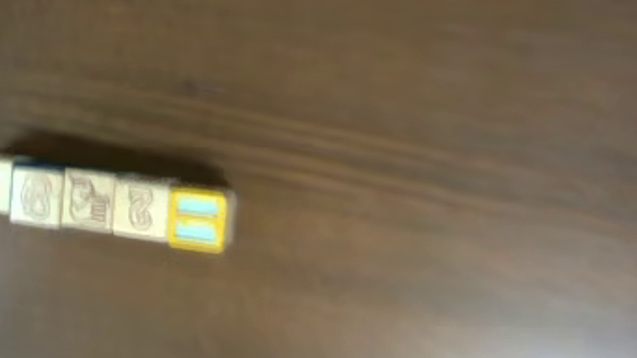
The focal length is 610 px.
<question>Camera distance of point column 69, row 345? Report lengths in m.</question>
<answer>About 0.349 m.</answer>
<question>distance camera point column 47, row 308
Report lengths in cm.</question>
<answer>About 34.7 cm.</answer>
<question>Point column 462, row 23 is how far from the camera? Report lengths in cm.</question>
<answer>About 33.0 cm.</answer>
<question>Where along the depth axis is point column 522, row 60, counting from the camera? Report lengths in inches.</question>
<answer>About 13.0 in.</answer>
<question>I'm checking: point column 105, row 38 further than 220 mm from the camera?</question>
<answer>Yes.</answer>
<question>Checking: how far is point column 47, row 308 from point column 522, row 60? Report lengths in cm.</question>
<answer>About 30.2 cm.</answer>
